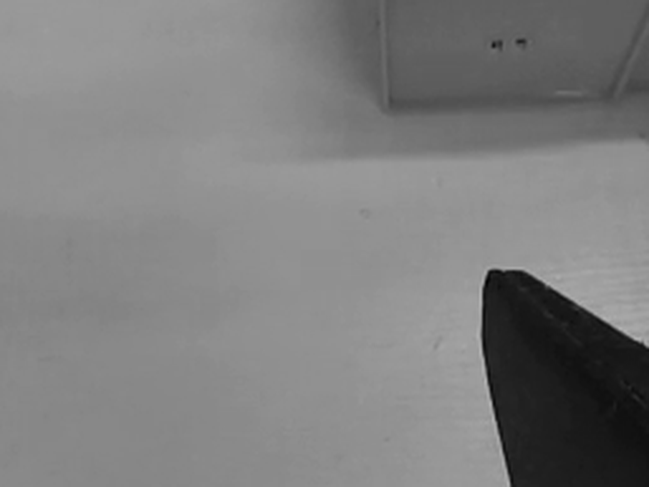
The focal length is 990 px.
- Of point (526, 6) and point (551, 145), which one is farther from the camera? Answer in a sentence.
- In this photo, of point (551, 145) and point (526, 6), the more distant one is point (551, 145).
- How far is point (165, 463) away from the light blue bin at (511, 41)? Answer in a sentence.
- Taking depth into account, point (165, 463) and the light blue bin at (511, 41) are 155 millimetres apart.
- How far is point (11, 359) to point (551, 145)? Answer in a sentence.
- The Euclidean distance from point (11, 359) to point (551, 145) measures 179 millimetres.
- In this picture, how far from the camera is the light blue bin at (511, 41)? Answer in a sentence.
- The distance between the lens and the light blue bin at (511, 41) is 280 millimetres.
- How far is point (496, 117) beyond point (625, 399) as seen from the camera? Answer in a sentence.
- Along the optical axis, point (496, 117) lies beyond point (625, 399) by 223 millimetres.
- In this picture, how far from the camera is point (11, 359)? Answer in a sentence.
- Relative to the camera, point (11, 359) sits at a depth of 298 millimetres.
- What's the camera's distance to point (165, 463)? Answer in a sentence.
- Point (165, 463) sits 285 millimetres from the camera.
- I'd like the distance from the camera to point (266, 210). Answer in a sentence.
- In this image, the depth of point (266, 210) is roughly 310 millimetres.
